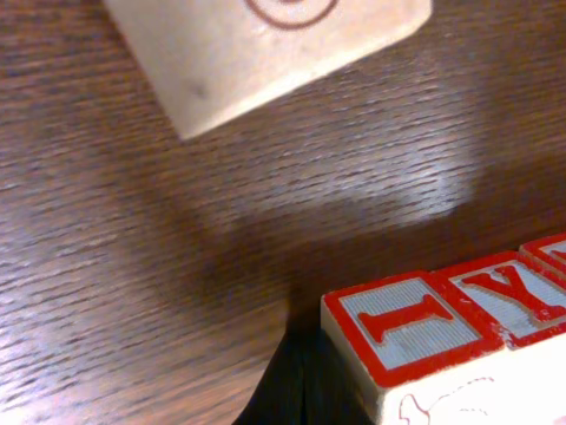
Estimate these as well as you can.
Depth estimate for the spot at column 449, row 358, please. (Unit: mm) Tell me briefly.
71 mm.
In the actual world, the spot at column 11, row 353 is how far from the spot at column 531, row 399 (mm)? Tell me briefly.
About 110 mm, straight-line.
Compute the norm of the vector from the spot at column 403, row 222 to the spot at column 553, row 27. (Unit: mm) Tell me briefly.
About 54 mm.
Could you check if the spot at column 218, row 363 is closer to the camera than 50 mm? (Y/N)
N
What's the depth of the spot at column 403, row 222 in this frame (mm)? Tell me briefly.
Depth: 90 mm.
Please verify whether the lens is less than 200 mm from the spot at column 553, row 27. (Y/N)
Y
